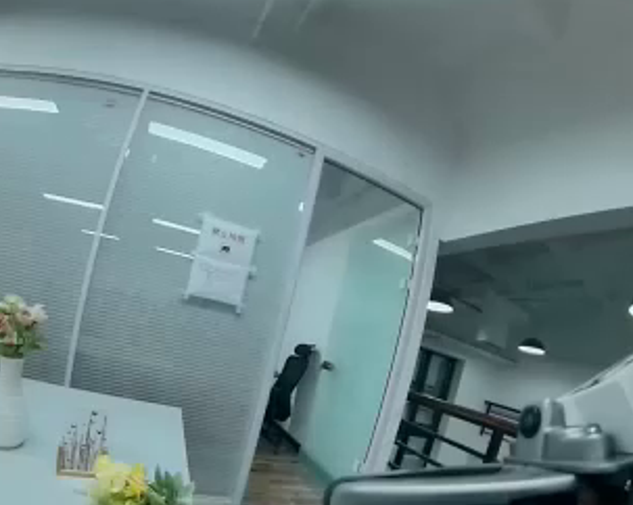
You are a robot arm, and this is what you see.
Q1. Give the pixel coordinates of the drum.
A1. I can't spot any drum.

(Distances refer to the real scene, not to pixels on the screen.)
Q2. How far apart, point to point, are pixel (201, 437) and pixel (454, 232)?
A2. 2.20 m

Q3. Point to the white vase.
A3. (7, 399)

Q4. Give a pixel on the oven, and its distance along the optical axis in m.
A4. I can't tell, because I don't see any oven.

